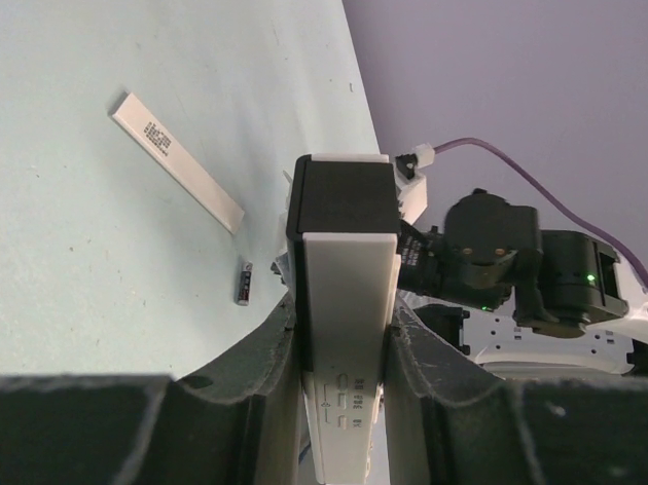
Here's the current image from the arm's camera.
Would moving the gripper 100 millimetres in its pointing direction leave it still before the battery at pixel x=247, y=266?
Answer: Yes
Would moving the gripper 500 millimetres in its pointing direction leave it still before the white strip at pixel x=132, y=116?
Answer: No
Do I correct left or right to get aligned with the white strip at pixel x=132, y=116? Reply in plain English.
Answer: The white strip at pixel x=132, y=116 is positioned to the gripper's left.
